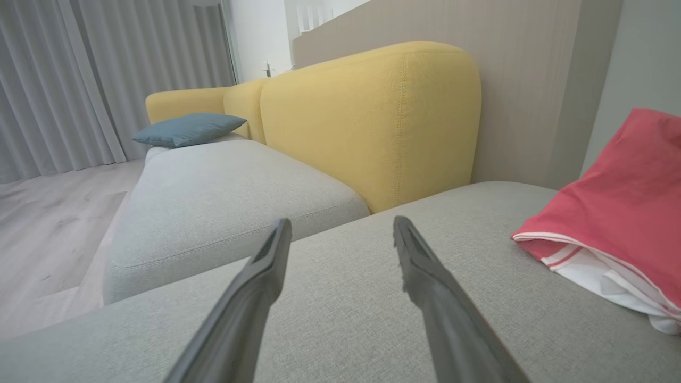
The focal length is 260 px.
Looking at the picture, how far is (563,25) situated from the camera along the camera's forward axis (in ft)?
1.689

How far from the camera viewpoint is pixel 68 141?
2.595 metres

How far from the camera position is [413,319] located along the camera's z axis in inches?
9.14

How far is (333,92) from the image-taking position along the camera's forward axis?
0.747 meters

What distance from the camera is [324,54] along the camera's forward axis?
132.3 centimetres

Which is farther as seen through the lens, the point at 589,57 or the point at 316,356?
the point at 589,57

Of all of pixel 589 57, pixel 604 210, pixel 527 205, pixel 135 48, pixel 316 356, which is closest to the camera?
pixel 316 356

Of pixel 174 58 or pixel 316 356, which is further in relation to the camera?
pixel 174 58

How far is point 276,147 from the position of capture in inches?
52.10

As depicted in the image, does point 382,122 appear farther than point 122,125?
No

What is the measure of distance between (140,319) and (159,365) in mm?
83

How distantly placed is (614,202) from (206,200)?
2.238 ft

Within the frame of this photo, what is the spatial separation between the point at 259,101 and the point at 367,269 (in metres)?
1.428

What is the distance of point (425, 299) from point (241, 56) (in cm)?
317.5

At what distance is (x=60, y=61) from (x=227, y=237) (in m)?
3.484

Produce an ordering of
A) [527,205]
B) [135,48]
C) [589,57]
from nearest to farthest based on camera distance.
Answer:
[527,205] → [589,57] → [135,48]

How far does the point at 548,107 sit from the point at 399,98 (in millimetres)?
348

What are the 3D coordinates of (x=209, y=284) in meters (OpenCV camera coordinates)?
(-0.160, 0.101, 0.315)

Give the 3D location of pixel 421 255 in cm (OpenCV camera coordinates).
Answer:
(2.6, 1.7, 8.3)

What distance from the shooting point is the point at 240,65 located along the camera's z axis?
2.775m

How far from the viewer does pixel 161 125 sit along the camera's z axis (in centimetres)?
147.7

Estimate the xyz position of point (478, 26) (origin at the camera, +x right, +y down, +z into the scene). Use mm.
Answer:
(361, -462, 660)

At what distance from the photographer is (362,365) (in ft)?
0.650
